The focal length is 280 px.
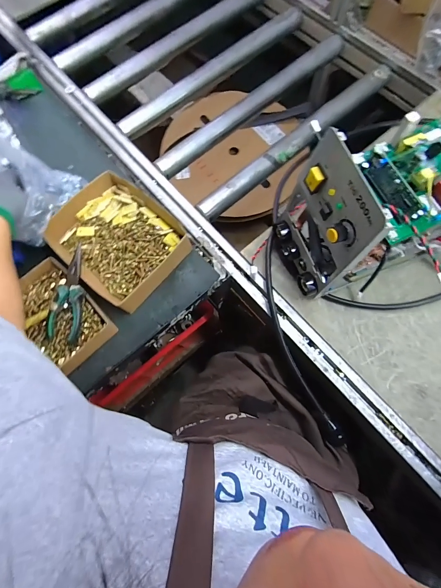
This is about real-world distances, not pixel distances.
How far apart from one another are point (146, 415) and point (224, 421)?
78.9 cm

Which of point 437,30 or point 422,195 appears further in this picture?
point 437,30

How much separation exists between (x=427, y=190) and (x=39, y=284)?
0.59 meters

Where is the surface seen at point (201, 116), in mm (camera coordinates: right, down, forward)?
(-59, -564, 896)

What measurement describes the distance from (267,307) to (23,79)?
2.572 feet

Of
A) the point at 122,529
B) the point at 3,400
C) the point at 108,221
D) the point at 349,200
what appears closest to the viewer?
the point at 122,529

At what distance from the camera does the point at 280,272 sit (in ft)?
1.72

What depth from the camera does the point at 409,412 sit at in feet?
1.48

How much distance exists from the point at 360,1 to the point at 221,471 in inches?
40.19

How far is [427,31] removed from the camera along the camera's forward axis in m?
0.57

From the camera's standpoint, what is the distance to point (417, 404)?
17.87 inches

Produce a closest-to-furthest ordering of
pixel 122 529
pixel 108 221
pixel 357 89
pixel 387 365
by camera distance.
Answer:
pixel 122 529
pixel 387 365
pixel 108 221
pixel 357 89

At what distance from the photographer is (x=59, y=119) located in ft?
2.08

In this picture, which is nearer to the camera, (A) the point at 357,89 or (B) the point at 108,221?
(B) the point at 108,221

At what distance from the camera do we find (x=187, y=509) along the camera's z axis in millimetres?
216

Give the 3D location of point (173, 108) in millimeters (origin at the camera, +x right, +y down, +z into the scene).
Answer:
(-120, -470, 713)

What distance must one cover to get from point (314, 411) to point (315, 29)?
38.02 inches

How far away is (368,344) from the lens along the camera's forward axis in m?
0.48

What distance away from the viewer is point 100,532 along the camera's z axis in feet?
0.56

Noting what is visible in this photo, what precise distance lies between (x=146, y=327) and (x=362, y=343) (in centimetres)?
37.0

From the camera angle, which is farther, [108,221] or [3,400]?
[108,221]

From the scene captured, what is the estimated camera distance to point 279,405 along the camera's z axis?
0.58 m

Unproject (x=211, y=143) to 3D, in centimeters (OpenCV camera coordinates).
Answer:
(-2.2, -34.9, 65.6)
